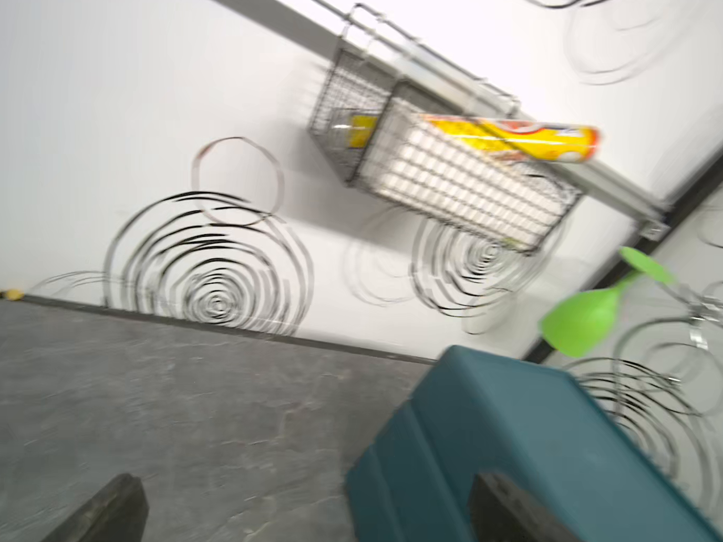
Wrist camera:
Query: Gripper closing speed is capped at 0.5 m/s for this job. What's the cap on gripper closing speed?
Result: 0.5 m/s
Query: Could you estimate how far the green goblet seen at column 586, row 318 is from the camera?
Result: 0.630 meters
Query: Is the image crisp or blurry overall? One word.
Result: Blurry
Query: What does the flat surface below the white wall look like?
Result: It's dark grey with a marbled, stone-like pattern.
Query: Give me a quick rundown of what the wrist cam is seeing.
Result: A wire basket on a rail holds a yellow and red tube, with a white wall behind it decorated with dark concentric circles. Below are a grey marbled surface and a big teal block-like object at the lower right. A bright green cup-like object sticks out near the right edge, and dark gripper tips show at the bottom.
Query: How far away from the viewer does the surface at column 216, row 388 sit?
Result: 0.436 meters
